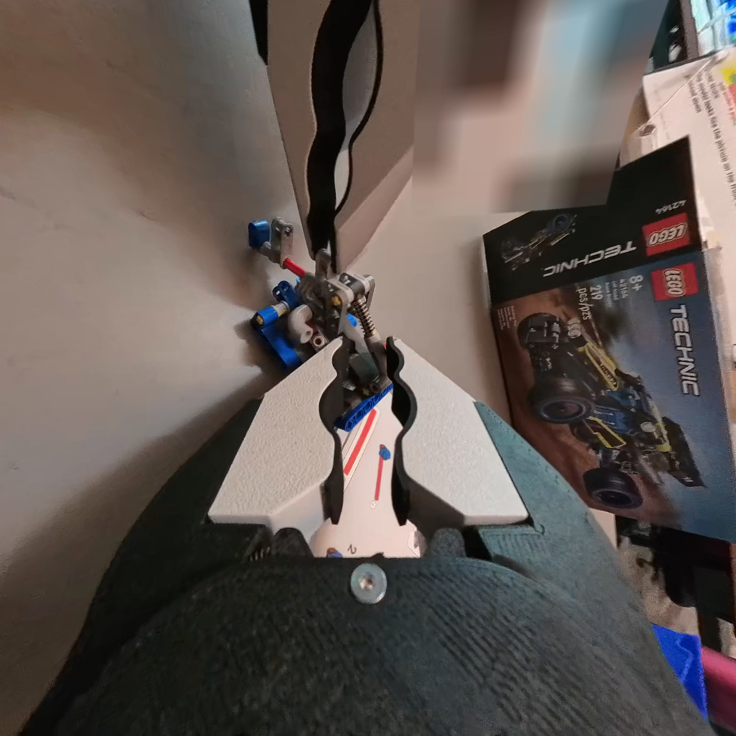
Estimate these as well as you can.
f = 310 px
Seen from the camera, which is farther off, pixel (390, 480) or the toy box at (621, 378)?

The toy box at (621, 378).

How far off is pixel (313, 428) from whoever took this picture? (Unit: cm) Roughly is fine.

8 centimeters.

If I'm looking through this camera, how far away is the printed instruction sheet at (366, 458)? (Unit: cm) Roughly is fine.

18 centimeters.

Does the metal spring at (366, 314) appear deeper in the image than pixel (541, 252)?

No.

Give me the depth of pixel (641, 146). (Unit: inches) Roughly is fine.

11 inches.

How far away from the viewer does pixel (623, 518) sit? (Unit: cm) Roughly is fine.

164 centimeters.

